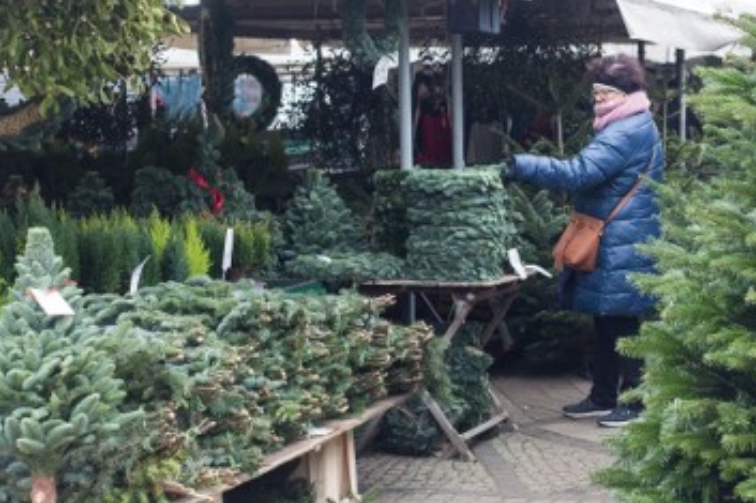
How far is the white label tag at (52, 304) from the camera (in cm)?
486.3
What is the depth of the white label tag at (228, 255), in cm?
653.9
